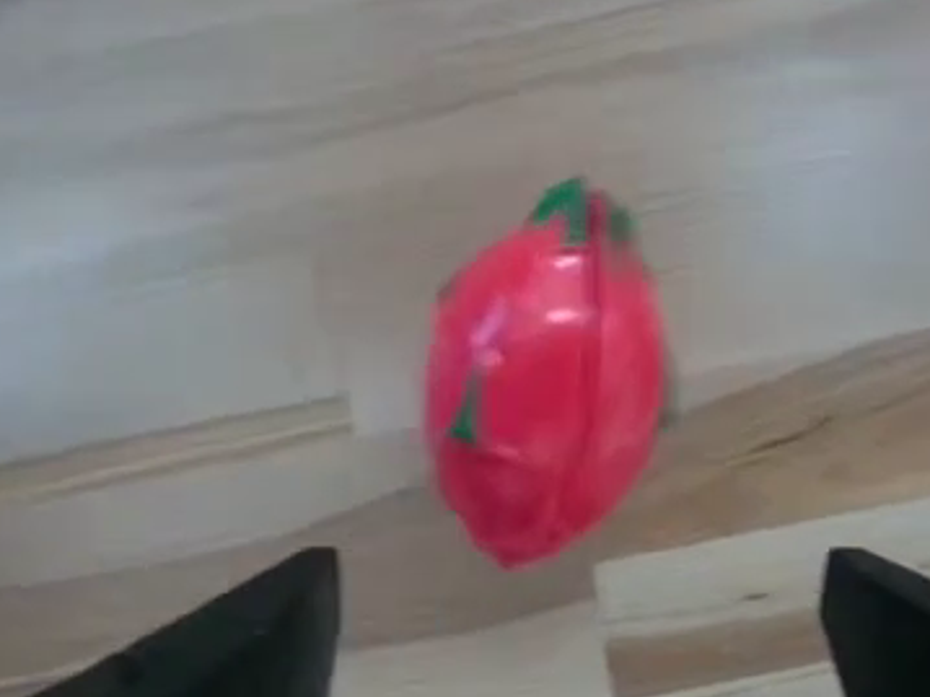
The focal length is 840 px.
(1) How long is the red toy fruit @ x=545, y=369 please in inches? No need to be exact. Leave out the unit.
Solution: 3
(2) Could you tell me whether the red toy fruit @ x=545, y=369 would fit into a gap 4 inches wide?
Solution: Yes.
